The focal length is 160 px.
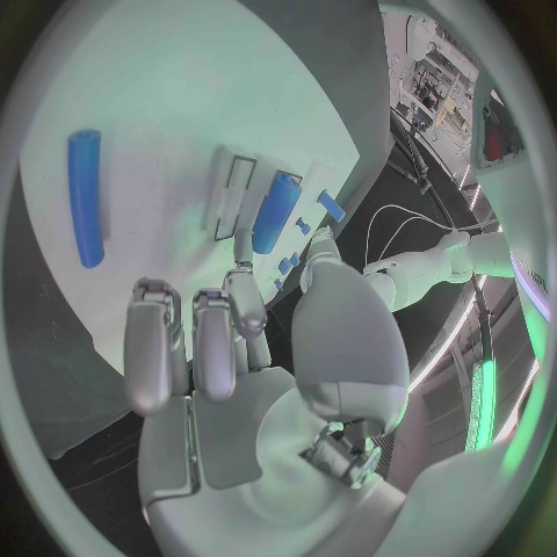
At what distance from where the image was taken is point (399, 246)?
0.600m

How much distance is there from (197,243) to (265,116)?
92mm

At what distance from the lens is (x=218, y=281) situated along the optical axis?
18.3 centimetres

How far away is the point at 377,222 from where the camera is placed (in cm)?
60.2

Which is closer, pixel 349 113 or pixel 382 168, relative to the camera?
pixel 349 113

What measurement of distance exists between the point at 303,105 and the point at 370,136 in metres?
0.230

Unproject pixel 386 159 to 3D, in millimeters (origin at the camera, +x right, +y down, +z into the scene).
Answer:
(452, -377, 455)

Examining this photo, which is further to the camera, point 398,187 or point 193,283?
point 398,187

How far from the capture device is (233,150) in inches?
3.43

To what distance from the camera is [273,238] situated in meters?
0.140

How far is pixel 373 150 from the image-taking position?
27.4cm

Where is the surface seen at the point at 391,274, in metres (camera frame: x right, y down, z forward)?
(0.286, -0.007, 0.314)

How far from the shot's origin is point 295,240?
0.891 ft

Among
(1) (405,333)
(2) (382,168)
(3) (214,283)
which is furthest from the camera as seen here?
(1) (405,333)

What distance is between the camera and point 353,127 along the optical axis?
16.0 cm

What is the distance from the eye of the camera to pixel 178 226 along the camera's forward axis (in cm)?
9.4

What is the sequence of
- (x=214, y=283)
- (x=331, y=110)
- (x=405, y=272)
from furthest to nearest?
(x=405, y=272) → (x=214, y=283) → (x=331, y=110)

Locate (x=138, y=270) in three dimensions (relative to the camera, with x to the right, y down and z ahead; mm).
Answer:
(-96, -4, 87)

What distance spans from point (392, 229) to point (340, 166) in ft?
1.912

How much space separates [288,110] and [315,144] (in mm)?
56

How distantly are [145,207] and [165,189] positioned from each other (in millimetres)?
14

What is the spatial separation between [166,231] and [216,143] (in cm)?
5.6
